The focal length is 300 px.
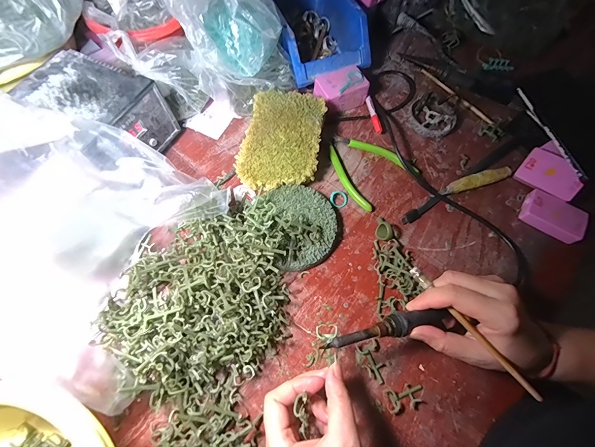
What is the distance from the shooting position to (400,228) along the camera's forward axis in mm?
384

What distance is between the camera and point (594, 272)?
1.294 metres

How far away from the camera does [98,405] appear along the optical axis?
251mm

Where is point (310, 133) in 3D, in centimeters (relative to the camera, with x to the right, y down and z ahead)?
(1.7, -11.1, 37.7)

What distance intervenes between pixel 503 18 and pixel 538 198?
0.281 metres

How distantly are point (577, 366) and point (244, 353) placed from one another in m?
0.314

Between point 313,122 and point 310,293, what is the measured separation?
8.30 inches

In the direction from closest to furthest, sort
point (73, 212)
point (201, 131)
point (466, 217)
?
point (73, 212) < point (466, 217) < point (201, 131)

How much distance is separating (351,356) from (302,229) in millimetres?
143

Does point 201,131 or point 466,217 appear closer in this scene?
point 466,217

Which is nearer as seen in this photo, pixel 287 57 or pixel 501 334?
pixel 501 334

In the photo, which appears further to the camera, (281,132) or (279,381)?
(281,132)

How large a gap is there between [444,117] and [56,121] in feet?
1.540

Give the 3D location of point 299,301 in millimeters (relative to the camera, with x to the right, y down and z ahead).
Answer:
(3, 88, 341)

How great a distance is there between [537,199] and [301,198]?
301mm

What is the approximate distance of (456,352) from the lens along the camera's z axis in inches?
10.82

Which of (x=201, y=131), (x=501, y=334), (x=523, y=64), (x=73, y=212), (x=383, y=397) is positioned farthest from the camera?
(x=523, y=64)

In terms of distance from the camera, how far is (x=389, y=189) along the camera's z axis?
15.96 inches

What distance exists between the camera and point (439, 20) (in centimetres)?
53.1

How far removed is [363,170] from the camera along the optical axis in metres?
0.416

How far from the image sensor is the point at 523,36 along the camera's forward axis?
47.8 cm

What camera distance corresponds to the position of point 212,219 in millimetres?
322

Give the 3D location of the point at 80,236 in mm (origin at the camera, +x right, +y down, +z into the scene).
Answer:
(-246, 15, 345)
